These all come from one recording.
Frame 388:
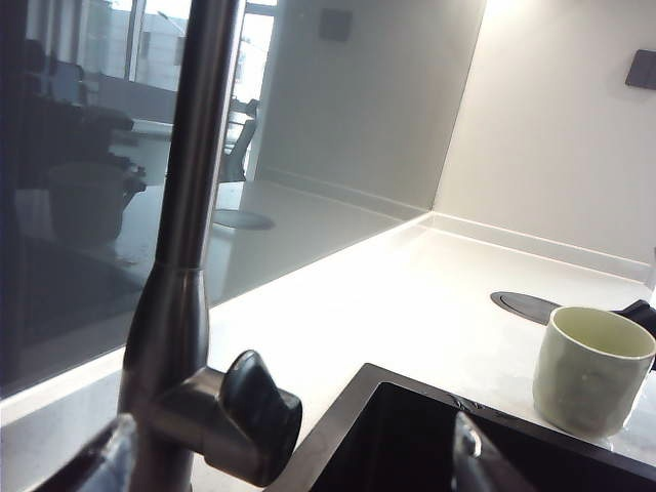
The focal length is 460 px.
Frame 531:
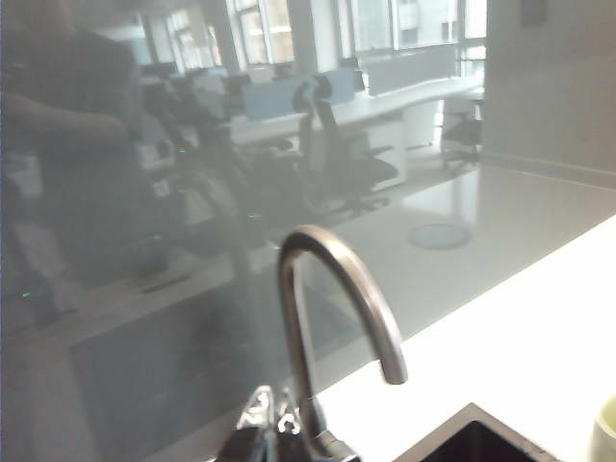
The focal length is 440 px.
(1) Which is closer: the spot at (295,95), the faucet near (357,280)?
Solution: the faucet near (357,280)
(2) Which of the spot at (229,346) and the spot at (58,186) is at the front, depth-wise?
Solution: the spot at (58,186)
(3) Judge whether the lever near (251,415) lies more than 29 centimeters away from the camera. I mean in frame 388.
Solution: no
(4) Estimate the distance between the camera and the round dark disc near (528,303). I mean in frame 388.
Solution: 79.9 centimeters
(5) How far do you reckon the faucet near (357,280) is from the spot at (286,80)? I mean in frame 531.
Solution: 28.1 centimeters
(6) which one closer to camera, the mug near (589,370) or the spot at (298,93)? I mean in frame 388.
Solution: the mug near (589,370)
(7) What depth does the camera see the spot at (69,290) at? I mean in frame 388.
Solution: 27.7 centimeters
